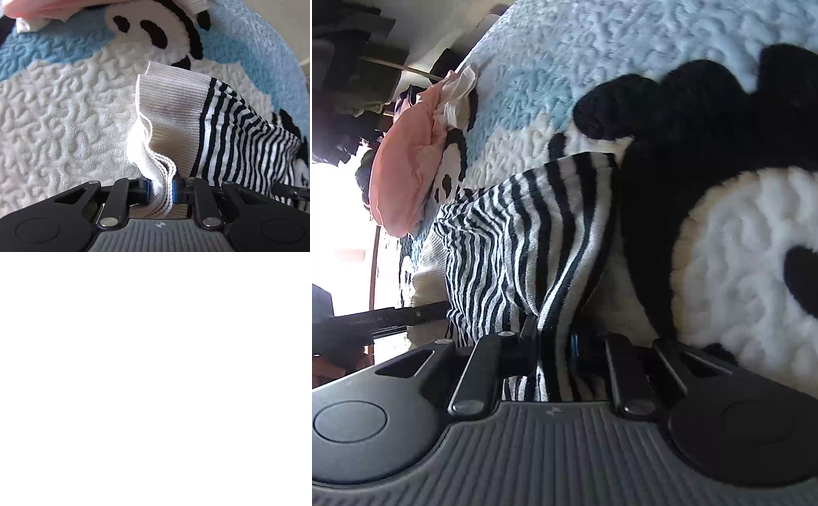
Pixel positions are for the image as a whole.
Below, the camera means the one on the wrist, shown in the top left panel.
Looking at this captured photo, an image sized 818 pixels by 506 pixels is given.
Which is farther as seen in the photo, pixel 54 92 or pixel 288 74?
pixel 288 74

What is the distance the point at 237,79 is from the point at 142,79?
15.7cm

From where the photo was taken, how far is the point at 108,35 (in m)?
0.172

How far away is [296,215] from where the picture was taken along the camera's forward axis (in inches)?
1.92

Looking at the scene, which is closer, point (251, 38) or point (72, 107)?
point (72, 107)

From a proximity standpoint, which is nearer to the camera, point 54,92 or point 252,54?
point 54,92

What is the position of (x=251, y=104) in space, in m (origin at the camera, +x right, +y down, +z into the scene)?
(0.143, -0.032, 0.230)

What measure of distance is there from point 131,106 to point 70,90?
0.199 ft

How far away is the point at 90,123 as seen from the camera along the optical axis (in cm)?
14.9

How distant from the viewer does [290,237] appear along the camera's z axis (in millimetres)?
39

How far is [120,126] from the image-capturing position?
0.521ft

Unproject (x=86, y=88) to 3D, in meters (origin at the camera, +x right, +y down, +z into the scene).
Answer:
(-0.065, -0.036, 0.155)

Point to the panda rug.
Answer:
[41, 117]

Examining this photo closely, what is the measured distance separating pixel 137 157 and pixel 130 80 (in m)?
0.081

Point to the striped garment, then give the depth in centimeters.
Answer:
(241, 134), 18.9 centimeters

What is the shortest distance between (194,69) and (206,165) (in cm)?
11.5

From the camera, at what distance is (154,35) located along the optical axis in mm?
194

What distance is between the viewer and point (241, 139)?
0.619ft

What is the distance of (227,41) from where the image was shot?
0.241m
